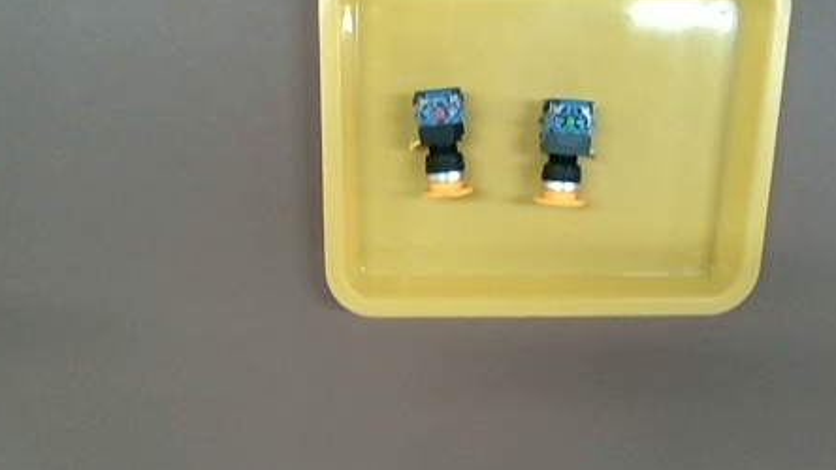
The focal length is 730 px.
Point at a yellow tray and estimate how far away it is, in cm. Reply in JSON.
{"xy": [673, 177], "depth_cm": 56.8}
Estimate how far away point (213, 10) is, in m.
0.521
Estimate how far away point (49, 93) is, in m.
0.529
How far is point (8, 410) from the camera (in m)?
0.584
